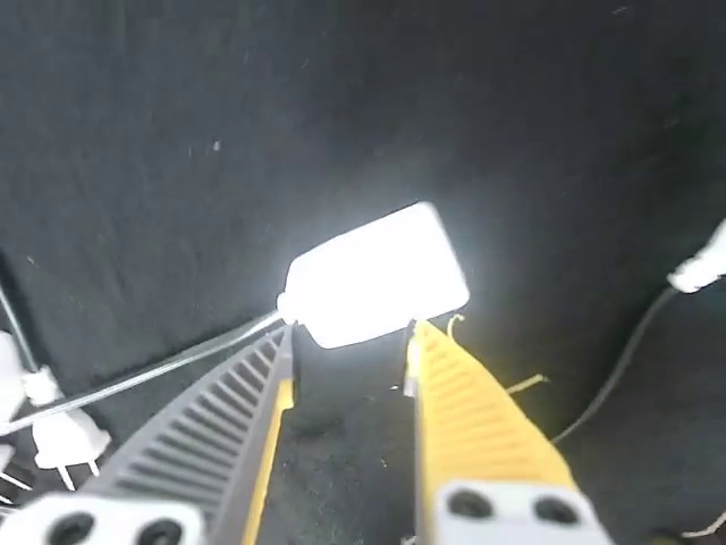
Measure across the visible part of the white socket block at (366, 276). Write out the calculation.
Physical span ≈ 3.2 cm
Opposite edges: (349, 232), (389, 333)
Apparent span = √((389 − 349)² + (333 − 232)²) = 109 px
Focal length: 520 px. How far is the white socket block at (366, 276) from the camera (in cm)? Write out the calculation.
Depth = focal length × physical span ÷ apparent span = 520 × 3.2 ÷ 109 = 15.3 cm
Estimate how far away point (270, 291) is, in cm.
17.2
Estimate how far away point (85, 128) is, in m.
0.144
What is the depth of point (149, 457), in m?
0.084
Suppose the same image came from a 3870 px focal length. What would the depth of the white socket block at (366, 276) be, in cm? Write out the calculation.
Depth = focal length × physical span ÷ apparent span = 3870 × 3.2 ÷ 109 = 113.6 cm
